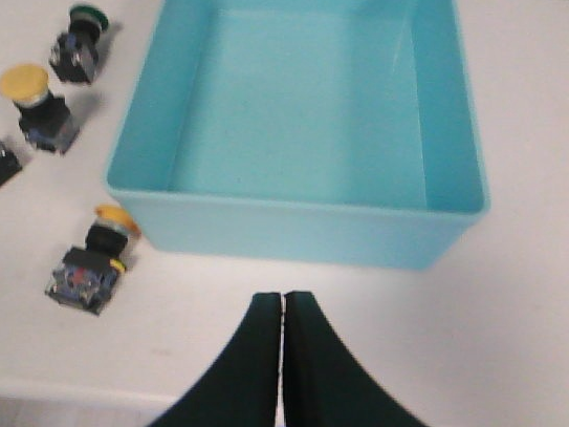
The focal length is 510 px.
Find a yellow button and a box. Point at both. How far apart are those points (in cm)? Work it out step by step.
Yellow button: at (24, 81), depth: about 40.9 cm
Box: at (299, 123), depth: about 47.3 cm
Offset in the image plane: about 21.9 cm
Depth offset = 47.3 - 40.9 = 6.4 cm
Straight-line distance = sqrt(offset in the image plane^2 + depth offset^2) = sqrt(21.9^2 + 6.4^2) = 22.8 cm
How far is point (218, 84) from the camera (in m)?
0.500
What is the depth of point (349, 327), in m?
0.382
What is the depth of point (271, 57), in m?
0.522
